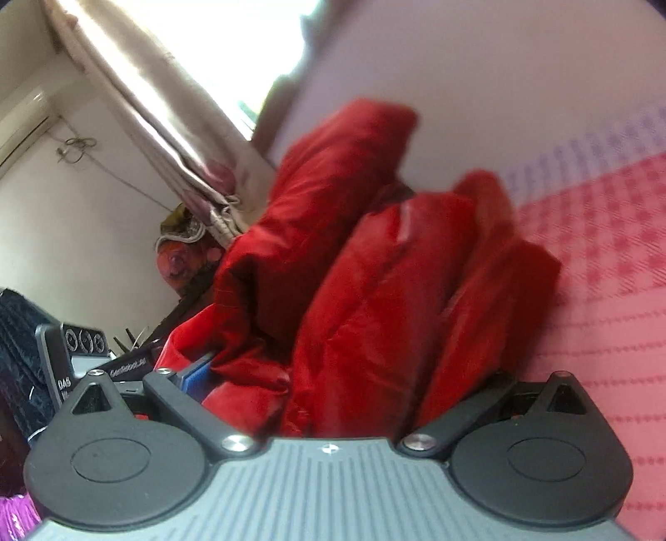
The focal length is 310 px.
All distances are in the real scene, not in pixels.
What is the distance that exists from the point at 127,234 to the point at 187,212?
0.530m

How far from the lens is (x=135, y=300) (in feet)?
4.333

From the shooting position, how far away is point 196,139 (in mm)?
721

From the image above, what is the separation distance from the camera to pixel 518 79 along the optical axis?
0.838ft

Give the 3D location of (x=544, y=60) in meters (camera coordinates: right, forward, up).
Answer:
(0.227, 0.214, 0.250)

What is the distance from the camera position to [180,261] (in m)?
1.022

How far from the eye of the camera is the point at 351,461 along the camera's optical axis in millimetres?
54

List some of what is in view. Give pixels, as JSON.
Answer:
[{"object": "pink bedcover", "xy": [604, 291]}]

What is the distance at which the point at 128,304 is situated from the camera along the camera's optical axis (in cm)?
131.5

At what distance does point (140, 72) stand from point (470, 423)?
3.439 feet

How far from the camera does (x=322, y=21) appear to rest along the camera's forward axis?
354 mm

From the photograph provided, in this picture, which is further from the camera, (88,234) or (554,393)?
(88,234)

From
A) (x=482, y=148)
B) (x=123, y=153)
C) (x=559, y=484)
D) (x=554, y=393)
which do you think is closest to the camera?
(x=559, y=484)

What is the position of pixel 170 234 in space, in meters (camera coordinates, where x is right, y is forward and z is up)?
(-0.612, 1.009, 0.198)

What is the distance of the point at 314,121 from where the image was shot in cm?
54.2

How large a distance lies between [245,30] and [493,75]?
0.621 metres

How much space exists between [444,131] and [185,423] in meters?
0.453

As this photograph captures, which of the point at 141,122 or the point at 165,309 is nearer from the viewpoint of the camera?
the point at 141,122
